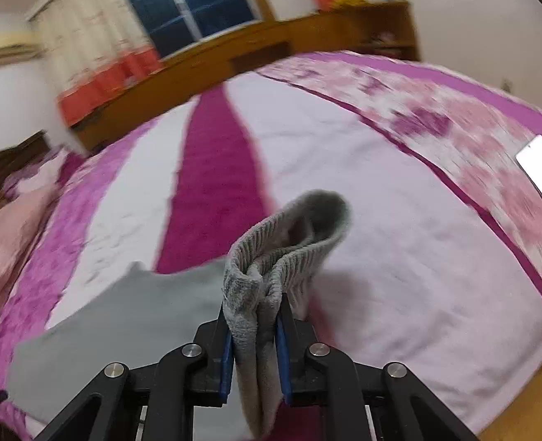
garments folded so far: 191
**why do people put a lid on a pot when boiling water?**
it keeps the heat in so the water boils faster.

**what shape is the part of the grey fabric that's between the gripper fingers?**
a bunched, folded-over strip

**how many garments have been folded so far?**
191 garments have been folded so far.

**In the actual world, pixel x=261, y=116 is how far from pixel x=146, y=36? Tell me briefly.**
It comes to 239.1 cm.

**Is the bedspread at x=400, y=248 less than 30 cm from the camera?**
Yes.

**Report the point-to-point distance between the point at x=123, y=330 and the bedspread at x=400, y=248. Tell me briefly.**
About 31.0 cm.

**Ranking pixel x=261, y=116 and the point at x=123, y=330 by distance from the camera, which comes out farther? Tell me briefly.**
Pixel x=261, y=116 sits farther back.

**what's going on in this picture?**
a black gripper is holding up a bunched piece of grey cloth over a bed with a magenta and white floral cover.

